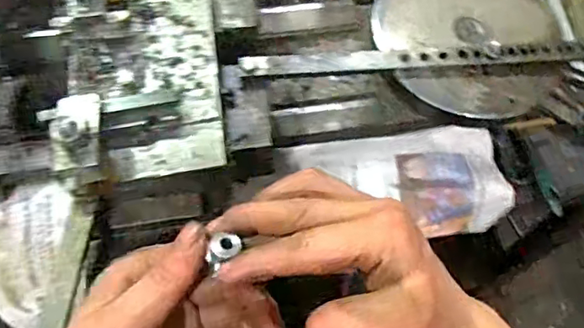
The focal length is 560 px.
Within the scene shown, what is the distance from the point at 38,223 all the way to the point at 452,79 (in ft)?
1.421

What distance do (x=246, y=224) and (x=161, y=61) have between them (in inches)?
9.00

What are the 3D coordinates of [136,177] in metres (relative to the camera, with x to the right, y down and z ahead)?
(-0.111, 0.007, 0.420)

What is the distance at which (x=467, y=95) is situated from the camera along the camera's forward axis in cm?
50.8

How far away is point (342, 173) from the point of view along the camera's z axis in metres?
0.592

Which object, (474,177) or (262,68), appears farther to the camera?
(474,177)

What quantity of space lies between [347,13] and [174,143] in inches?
9.50

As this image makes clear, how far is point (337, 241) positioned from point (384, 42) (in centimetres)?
31.7

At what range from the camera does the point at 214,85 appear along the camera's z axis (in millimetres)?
443

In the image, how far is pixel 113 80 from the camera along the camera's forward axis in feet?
1.471

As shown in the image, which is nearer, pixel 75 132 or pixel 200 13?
pixel 75 132

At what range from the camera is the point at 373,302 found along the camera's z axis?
25.1cm

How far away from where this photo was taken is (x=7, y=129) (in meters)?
0.556

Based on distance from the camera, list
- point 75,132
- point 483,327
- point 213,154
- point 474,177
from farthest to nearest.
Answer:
1. point 474,177
2. point 213,154
3. point 75,132
4. point 483,327

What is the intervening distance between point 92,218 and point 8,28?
36.0 cm

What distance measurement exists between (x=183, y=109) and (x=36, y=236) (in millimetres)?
267

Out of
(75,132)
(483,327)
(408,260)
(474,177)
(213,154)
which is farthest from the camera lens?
(474,177)

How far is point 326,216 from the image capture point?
0.267 metres

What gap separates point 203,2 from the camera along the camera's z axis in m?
0.473

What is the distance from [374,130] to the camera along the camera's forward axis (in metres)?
0.537

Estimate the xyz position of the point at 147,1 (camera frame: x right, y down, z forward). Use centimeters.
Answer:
(-12.3, -14.0, 47.4)

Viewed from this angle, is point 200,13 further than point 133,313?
Yes

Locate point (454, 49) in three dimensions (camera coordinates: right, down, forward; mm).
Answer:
(153, -108, 507)
